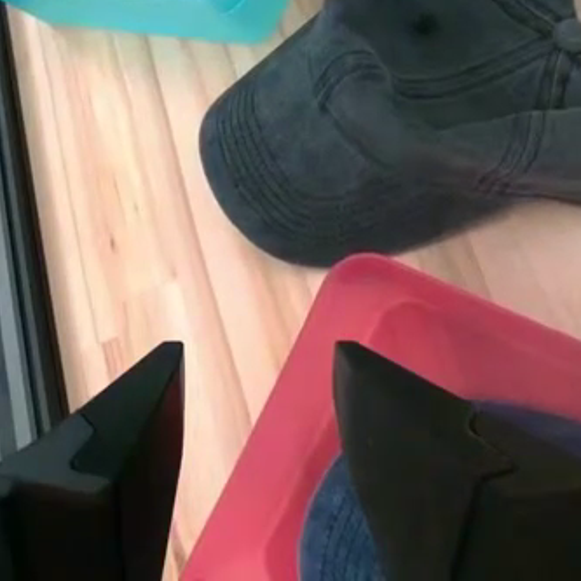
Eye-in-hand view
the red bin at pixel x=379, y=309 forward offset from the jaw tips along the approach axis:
17 centimeters.
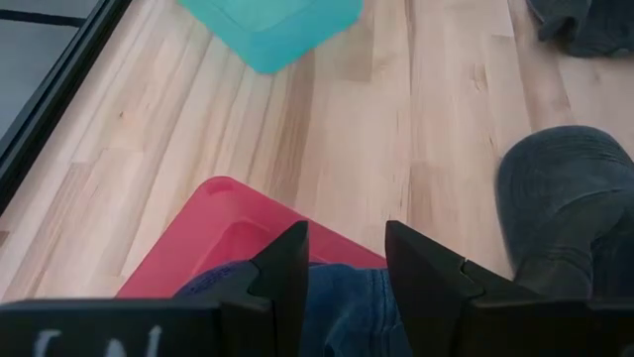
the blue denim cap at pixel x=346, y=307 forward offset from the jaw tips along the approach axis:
3 centimeters.
